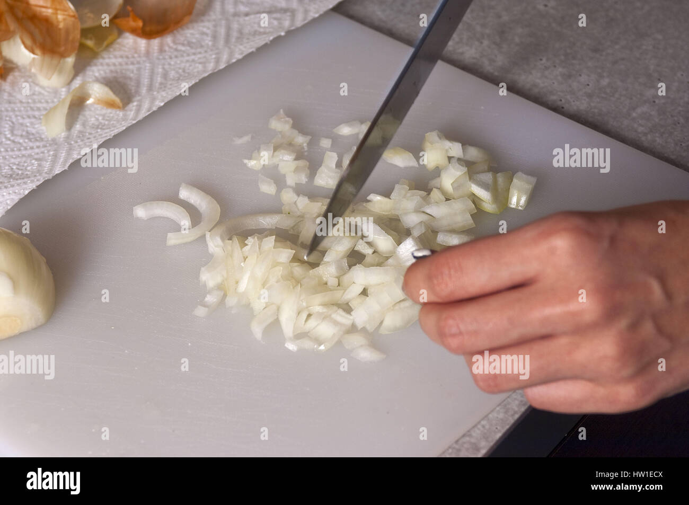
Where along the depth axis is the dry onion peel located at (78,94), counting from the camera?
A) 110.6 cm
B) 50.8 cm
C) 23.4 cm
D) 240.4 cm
B
